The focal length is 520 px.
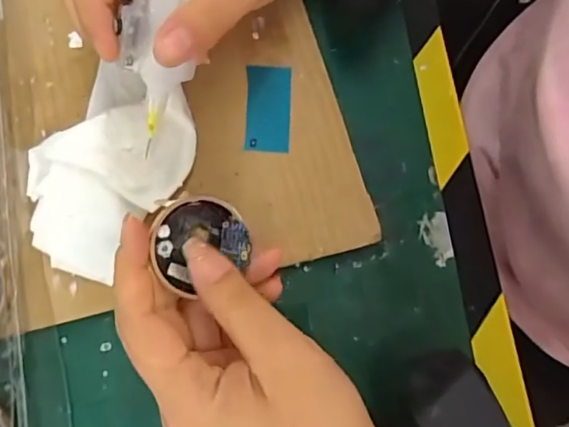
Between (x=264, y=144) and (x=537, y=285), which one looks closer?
(x=264, y=144)

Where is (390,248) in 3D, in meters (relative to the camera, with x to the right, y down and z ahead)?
(0.053, 0.017, 0.287)

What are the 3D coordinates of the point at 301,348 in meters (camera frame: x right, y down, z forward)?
(0.005, 0.051, 0.209)

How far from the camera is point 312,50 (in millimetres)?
288

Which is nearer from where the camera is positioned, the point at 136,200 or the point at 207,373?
the point at 207,373

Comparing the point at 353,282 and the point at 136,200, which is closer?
the point at 136,200

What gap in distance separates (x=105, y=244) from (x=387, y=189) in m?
0.15

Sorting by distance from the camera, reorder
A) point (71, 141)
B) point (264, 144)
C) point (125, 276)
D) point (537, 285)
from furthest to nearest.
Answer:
point (537, 285) → point (264, 144) → point (71, 141) → point (125, 276)

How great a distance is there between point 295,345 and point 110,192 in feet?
0.38

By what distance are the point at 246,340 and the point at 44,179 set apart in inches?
5.02

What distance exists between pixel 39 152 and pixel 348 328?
18.1cm

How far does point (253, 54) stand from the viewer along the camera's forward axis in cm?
28.5

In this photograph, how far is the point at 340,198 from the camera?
28.1cm

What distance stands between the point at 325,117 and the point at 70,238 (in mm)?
148

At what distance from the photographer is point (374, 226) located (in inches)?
11.04

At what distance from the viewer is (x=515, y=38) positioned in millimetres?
412

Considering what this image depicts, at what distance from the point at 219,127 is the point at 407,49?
11.9cm

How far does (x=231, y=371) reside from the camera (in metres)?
0.20

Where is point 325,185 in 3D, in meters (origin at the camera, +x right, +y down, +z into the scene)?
(0.020, -0.016, 0.281)

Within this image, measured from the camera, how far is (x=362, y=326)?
279 millimetres

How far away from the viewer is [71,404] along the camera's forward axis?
0.821ft

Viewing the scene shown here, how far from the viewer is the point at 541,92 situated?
0.27 meters

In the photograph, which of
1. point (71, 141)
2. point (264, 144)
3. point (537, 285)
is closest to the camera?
point (71, 141)
